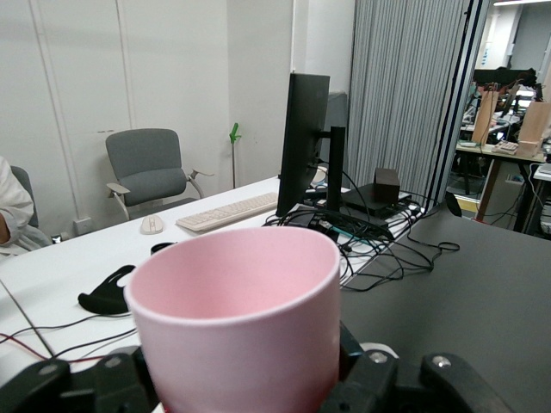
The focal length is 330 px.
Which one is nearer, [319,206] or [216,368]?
[216,368]

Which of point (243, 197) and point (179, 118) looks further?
point (179, 118)

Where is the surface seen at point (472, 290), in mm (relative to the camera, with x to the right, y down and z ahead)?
(457, 189, 780)

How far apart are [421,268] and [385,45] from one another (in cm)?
193.0

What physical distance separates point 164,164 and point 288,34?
1.14 m

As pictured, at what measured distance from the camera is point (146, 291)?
0.12 m

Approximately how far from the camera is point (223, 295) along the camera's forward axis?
148 millimetres

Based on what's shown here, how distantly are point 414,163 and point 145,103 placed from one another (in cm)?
185.6

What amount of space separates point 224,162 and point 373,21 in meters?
1.50

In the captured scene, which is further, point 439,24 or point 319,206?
point 439,24

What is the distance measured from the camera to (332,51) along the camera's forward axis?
2.29 meters

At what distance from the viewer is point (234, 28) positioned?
2.40m

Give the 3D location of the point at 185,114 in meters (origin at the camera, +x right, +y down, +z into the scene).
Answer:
(-0.660, -0.679, 2.369)

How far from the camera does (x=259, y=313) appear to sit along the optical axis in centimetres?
8.6

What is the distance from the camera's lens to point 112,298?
71.9 centimetres

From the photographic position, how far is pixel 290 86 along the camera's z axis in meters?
0.67

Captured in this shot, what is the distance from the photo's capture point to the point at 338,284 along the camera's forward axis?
0.11 m

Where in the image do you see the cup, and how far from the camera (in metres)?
[237, 318], 0.085 metres
